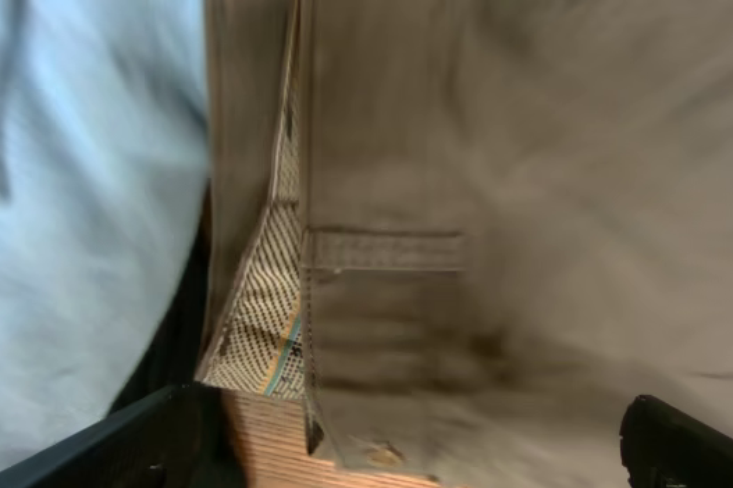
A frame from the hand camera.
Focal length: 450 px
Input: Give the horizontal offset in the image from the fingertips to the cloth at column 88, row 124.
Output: Centering the tool tip on the cloth at column 88, row 124 calls for a sideways translation of 4 inches to the left.
